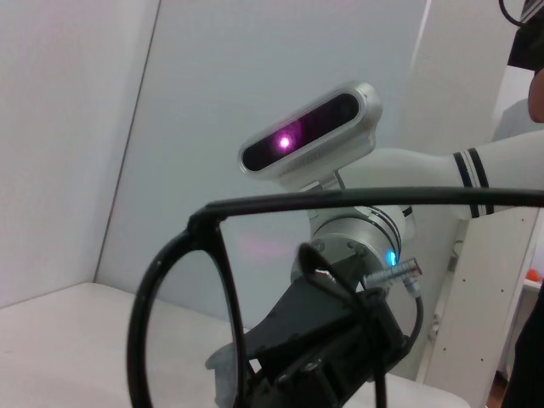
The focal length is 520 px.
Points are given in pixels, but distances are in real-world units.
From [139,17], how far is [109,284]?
15.84 inches

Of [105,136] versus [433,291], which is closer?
[105,136]

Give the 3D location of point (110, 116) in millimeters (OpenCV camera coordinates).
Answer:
(-220, -126, 733)

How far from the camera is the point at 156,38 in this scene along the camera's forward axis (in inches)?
30.78

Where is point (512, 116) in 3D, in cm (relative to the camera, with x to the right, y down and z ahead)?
(119.7, -43.9, 254.1)

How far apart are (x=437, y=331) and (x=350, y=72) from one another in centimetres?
128.6

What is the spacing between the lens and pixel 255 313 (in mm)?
773

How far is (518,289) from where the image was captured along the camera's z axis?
168.9 cm

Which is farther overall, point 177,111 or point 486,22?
point 486,22

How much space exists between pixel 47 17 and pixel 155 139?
0.871ft

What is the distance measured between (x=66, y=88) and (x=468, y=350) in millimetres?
1560

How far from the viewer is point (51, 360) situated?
1.723ft

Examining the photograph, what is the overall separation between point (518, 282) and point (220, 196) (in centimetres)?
129.9

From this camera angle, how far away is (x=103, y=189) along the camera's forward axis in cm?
77.0

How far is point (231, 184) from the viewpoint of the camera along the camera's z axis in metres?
0.771

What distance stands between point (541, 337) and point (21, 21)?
0.916m

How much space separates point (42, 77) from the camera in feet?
1.870

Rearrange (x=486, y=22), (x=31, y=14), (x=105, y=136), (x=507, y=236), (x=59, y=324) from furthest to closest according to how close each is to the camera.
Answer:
(x=507, y=236), (x=486, y=22), (x=105, y=136), (x=59, y=324), (x=31, y=14)

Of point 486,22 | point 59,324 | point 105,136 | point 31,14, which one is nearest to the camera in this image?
point 31,14

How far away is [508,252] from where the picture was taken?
1689mm

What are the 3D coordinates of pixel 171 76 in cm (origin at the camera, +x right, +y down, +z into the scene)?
(-14.3, -19.5, 78.2)

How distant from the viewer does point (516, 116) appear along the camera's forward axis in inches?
99.74

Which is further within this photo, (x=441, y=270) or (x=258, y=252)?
(x=441, y=270)
